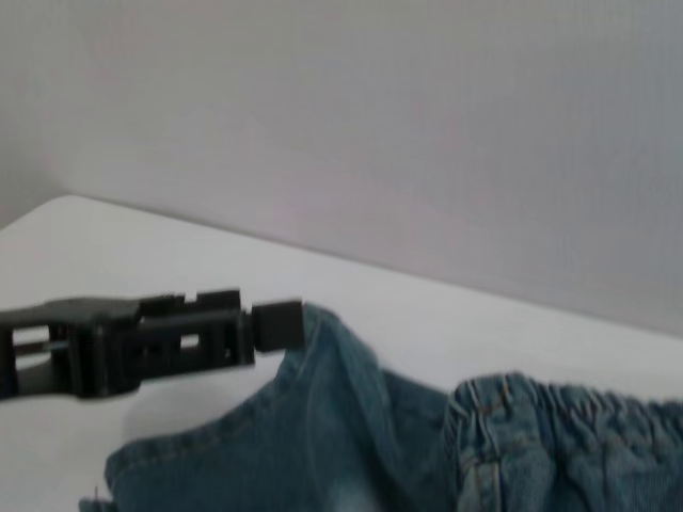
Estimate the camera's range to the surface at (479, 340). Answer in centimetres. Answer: Approximately 38.2 centimetres
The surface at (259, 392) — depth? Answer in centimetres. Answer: Approximately 36.6 centimetres
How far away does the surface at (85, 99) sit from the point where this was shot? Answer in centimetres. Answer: Approximately 55.0 centimetres
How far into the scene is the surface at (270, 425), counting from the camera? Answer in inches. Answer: Approximately 13.6 inches
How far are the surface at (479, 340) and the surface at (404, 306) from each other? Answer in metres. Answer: Approximately 0.059 metres
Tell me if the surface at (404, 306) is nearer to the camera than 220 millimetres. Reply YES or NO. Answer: NO
